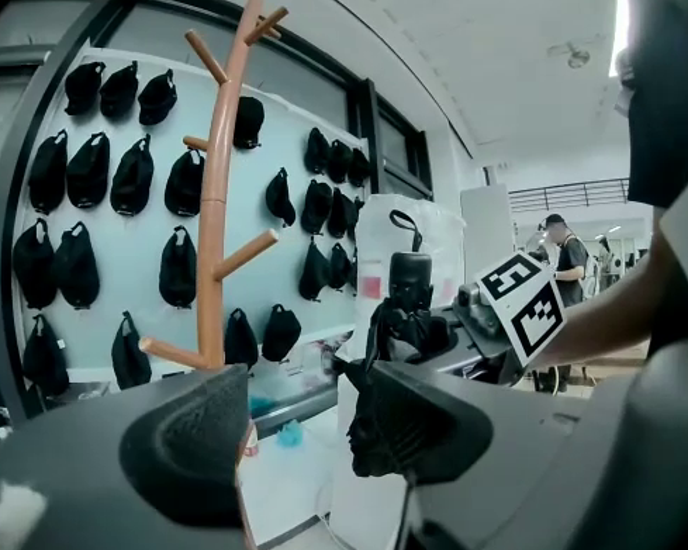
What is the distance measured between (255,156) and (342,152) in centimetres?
52.0

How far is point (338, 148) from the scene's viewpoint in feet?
3.609

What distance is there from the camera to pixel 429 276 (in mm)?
209

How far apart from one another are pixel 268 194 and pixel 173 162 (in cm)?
39.9

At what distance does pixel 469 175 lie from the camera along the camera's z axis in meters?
2.426

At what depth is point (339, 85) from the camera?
126.3 centimetres

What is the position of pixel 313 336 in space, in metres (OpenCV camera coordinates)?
(-0.153, 0.318, 1.060)

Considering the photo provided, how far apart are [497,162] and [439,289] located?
3.294 meters

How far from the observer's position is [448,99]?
172.5cm

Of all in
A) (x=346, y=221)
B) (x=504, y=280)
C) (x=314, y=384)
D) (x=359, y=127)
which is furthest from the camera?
(x=359, y=127)

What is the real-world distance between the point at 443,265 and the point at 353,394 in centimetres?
41.9

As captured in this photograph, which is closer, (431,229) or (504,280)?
(504,280)

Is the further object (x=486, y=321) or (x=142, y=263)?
(x=142, y=263)

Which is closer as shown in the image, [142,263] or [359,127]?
[142,263]

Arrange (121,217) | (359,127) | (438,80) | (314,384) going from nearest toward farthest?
(121,217)
(314,384)
(359,127)
(438,80)

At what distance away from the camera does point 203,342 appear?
0.220 m

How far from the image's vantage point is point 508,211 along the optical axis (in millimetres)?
1553

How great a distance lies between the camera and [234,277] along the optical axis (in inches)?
30.11

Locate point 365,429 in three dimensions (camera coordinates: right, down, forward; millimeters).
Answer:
(30, 187, 230)

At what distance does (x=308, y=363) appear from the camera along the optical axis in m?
1.168

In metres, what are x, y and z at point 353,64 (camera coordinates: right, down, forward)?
(0.125, -1.517, 1.138)

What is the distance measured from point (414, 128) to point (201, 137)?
2106 mm

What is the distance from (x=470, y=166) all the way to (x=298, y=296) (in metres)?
2.990
